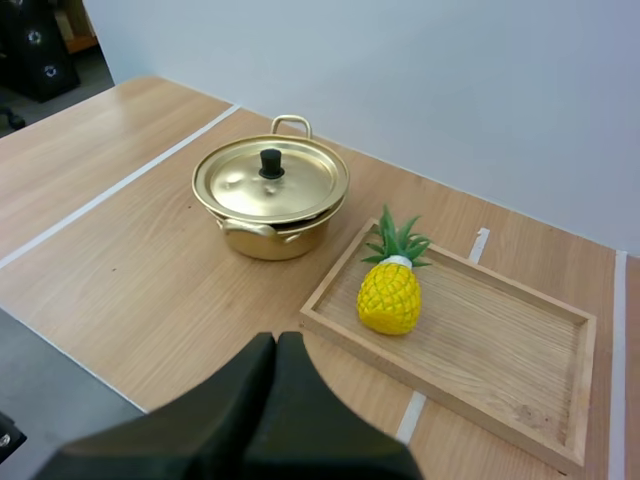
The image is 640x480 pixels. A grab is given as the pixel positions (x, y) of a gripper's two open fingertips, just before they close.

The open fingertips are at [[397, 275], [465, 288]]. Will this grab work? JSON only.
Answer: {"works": false, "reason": "finger_hits_object"}

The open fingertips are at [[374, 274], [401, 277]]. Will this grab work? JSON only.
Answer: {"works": false, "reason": "too_narrow"}

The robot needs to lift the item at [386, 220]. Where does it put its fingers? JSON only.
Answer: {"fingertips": [[364, 268], [419, 280]]}

